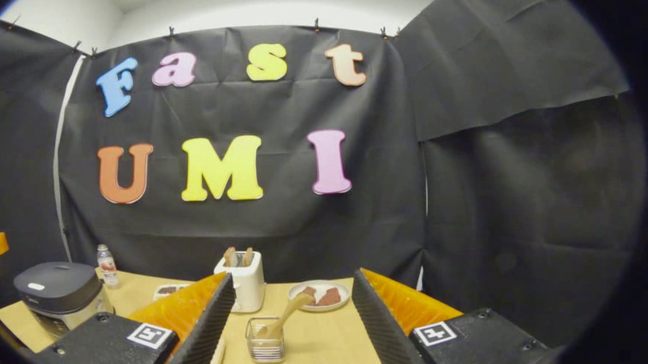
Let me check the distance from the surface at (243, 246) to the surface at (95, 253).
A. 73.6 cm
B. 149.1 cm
A
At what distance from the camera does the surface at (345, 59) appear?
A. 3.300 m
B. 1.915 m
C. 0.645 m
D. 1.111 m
D
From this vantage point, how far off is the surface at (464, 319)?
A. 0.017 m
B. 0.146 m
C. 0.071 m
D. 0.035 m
C
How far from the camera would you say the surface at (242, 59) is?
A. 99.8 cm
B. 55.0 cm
A
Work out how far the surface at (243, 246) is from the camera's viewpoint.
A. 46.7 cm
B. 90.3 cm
B
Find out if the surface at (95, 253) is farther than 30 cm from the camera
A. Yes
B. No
A
